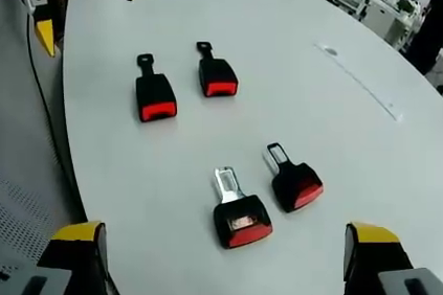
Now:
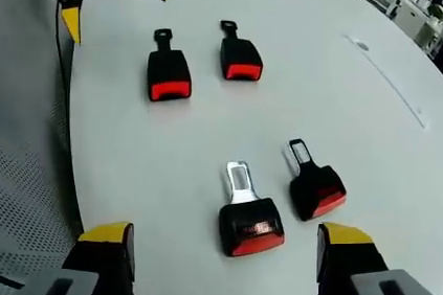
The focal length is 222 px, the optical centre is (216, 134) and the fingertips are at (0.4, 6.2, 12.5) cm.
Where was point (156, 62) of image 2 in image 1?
[143, 86]
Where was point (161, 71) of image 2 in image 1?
[148, 94]
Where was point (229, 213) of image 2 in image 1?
[223, 212]
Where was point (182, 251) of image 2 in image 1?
[183, 249]
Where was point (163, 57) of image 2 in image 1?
[148, 81]
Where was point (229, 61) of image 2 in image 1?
[208, 80]
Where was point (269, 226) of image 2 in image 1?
[258, 219]
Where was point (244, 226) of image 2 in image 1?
[236, 222]
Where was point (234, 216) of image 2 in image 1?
[227, 213]
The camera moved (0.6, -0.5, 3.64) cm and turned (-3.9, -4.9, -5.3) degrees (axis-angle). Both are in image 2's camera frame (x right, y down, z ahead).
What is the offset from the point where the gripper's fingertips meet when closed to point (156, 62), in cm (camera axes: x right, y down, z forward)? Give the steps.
Same point in image 1: (143, 86)
Lens distortion: too large to triangulate
Depth by eye ~ 28.3 cm
Right of the camera ~ -8.1 cm
Down from the camera ~ -9.8 cm
Offset = (right, down, depth) - fingertips = (-8.1, -9.8, 28.3) - (0.4, 6.2, 12.5) = (-8.5, -16.0, 15.8) cm
Is that point where the fingertips would close? no
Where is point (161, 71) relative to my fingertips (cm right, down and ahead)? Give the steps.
Same point in image 1: (148, 94)
Lens distortion: too large to triangulate
Depth by eye ~ 27.2 cm
Right of the camera ~ -7.0 cm
Down from the camera ~ -8.1 cm
Offset = (right, down, depth) - fingertips = (-7.0, -8.1, 27.2) - (0.4, 6.2, 12.5) = (-7.4, -14.3, 14.7) cm
Is that point where the fingertips would close? no
